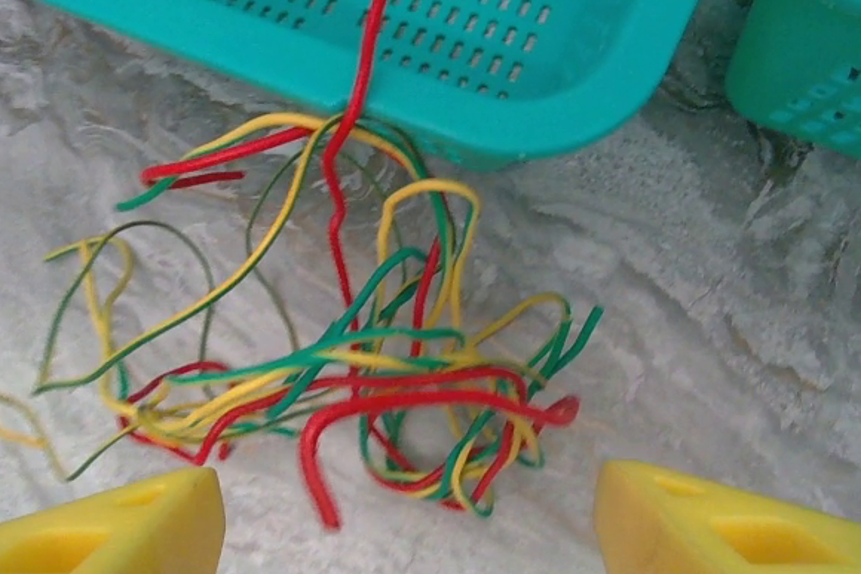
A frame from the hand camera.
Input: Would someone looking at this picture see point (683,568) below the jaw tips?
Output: yes
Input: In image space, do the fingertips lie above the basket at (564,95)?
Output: no
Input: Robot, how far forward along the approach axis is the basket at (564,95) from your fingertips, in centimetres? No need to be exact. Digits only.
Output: 6
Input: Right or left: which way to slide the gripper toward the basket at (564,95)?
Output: right
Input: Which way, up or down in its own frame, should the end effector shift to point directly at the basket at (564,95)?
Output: up
